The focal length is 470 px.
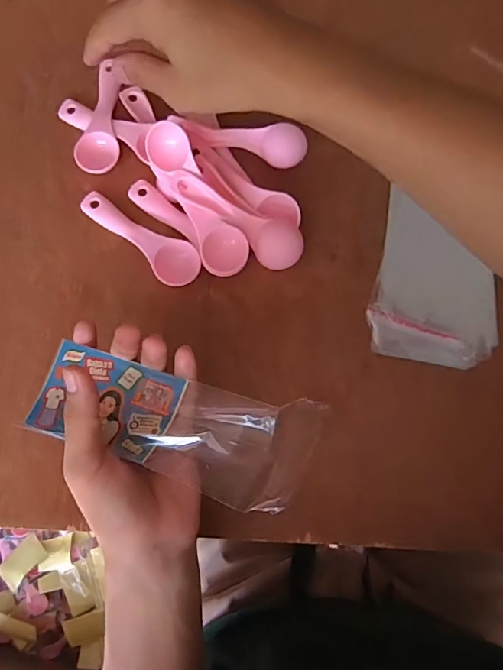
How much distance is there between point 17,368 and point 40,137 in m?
0.208

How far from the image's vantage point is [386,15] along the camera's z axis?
0.488 meters

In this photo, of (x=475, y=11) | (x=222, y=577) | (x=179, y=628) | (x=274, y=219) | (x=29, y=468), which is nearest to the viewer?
(x=179, y=628)

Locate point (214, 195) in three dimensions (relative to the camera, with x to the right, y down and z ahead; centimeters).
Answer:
(-3.1, -10.8, 37.2)

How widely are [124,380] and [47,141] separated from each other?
24.8 cm

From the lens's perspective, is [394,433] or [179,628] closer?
[179,628]

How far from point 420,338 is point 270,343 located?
0.116 meters

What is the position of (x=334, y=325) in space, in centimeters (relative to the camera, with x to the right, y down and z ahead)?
(6.4, -0.7, 38.5)

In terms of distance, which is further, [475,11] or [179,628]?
[475,11]

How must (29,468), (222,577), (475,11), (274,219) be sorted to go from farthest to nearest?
(222,577), (475,11), (274,219), (29,468)

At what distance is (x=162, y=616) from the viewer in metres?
0.283

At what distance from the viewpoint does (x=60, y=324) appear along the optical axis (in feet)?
1.209

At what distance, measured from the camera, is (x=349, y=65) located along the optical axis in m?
0.266

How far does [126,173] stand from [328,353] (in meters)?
0.224

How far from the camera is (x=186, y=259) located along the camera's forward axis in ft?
1.225

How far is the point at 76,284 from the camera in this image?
37.6cm

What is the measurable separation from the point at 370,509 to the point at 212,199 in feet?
0.864

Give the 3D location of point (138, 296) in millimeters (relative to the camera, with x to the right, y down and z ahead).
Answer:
(-91, -30, 370)

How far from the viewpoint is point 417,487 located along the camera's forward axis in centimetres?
36.3

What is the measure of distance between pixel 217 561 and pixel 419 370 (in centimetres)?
37.6

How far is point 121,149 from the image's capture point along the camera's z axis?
0.396m

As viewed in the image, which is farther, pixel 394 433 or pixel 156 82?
pixel 394 433

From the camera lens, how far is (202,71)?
0.918ft
